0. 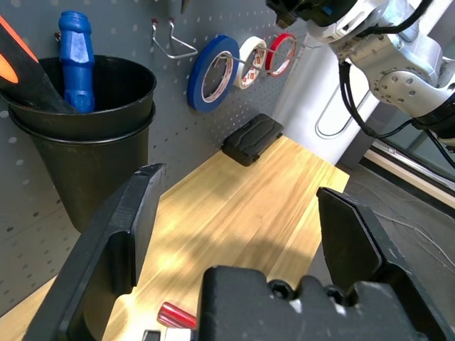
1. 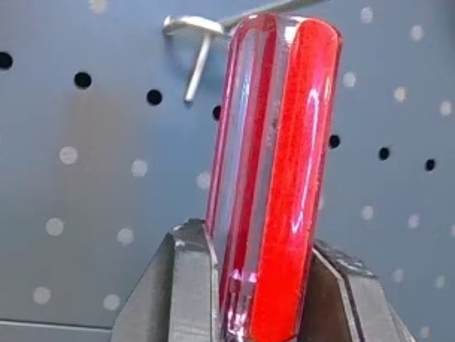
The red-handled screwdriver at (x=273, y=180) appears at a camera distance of 16 cm.
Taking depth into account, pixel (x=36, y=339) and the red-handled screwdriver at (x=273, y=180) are 11 cm apart.
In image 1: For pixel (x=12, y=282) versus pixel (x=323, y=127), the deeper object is pixel (x=12, y=282).
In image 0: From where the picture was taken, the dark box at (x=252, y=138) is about 68 cm away.
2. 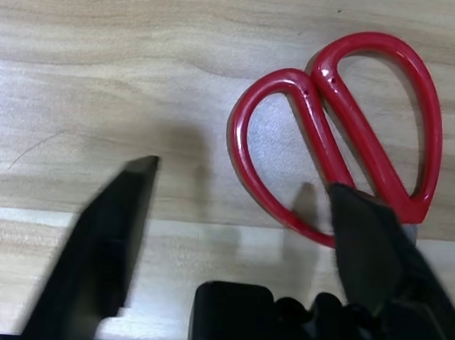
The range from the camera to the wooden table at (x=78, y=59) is 14 cm.
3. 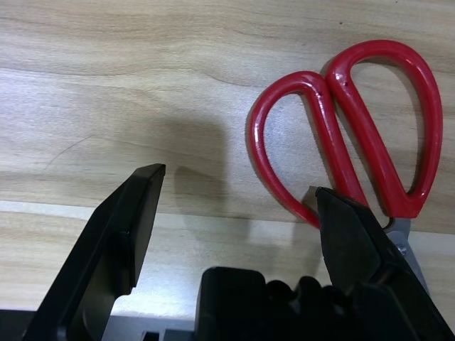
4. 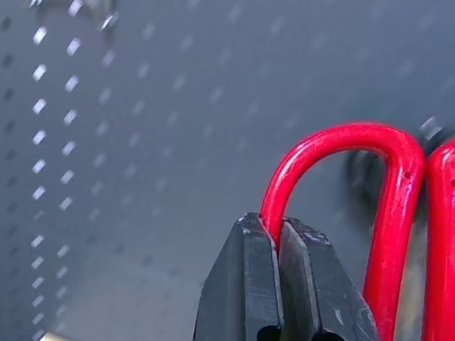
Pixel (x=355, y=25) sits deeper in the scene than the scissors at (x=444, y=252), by 12 cm.
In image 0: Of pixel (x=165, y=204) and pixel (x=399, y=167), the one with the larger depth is pixel (x=399, y=167).
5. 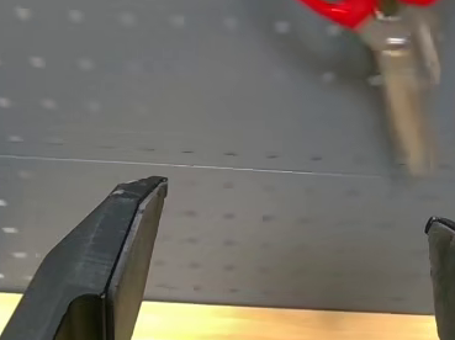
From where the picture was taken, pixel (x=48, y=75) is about 24 cm away.
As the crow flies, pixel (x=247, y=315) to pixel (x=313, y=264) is 7 cm.
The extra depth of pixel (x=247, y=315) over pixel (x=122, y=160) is 7 cm.
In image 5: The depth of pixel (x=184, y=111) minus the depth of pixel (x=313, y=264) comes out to -6 cm.
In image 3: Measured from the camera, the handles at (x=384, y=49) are 12 cm away.
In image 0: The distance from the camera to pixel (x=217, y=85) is 45 cm.
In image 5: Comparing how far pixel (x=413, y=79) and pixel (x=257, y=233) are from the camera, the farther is pixel (x=257, y=233).
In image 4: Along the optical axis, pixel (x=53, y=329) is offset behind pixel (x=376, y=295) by 30 cm.
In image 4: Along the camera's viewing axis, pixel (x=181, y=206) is 30 cm out.
